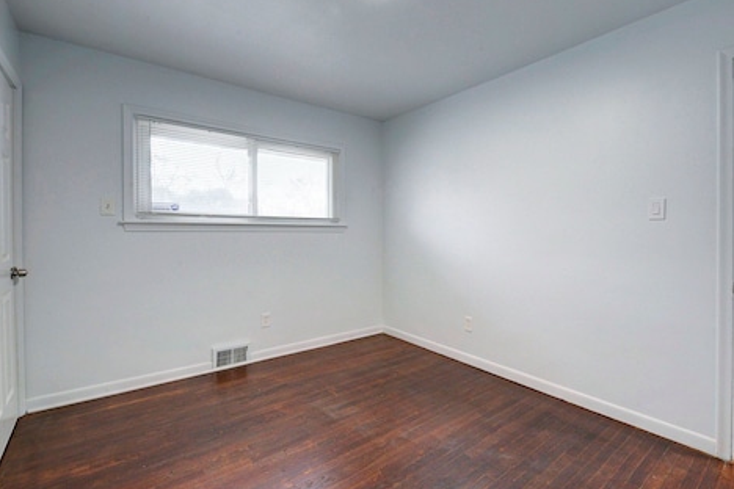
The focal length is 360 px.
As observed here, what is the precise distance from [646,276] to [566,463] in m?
1.15

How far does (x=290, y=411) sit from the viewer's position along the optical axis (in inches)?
96.6

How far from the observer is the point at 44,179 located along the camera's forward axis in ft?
8.39

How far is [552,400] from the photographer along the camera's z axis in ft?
8.05

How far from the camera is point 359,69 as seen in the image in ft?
9.19

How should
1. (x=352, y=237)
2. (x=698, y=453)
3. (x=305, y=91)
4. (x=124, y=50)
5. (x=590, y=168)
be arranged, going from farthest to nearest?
1. (x=352, y=237)
2. (x=305, y=91)
3. (x=124, y=50)
4. (x=590, y=168)
5. (x=698, y=453)

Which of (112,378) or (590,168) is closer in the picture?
(590,168)

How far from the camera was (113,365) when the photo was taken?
279cm

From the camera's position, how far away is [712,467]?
1673 mm

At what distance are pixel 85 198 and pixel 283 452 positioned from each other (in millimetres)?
2167

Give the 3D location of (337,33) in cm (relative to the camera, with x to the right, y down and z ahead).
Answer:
(-17, -135, 230)

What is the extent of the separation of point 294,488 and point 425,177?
9.01 feet

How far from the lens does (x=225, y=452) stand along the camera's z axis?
6.71 feet

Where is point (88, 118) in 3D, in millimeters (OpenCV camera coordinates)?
(-1903, -881, 2672)

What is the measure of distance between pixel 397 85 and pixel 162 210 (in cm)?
216

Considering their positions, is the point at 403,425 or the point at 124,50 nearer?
the point at 403,425

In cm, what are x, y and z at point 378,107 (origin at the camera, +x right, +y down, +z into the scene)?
(14, -141, 366)

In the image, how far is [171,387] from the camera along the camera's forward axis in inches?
113

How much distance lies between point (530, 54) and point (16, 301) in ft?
12.2

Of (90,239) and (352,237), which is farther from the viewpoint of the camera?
(352,237)

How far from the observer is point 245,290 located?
3309 mm

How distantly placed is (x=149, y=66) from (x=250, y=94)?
733 mm

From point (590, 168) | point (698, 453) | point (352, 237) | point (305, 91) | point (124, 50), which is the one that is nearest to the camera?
point (698, 453)
